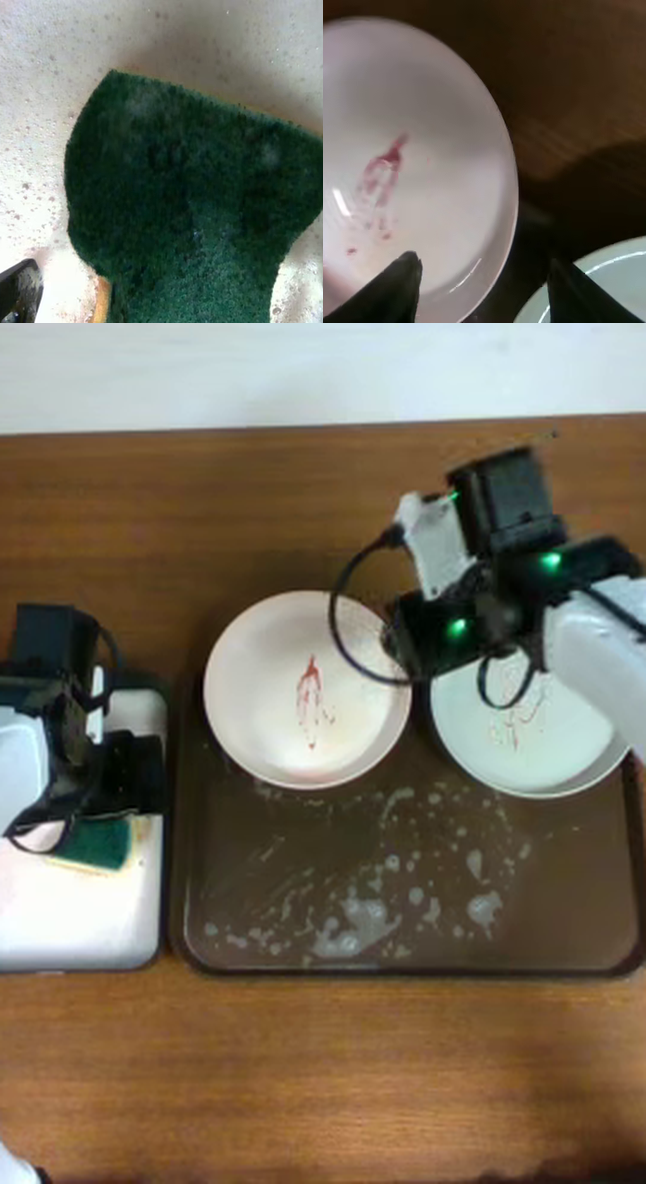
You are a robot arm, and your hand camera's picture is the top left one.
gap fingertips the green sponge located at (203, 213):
0.03 metres
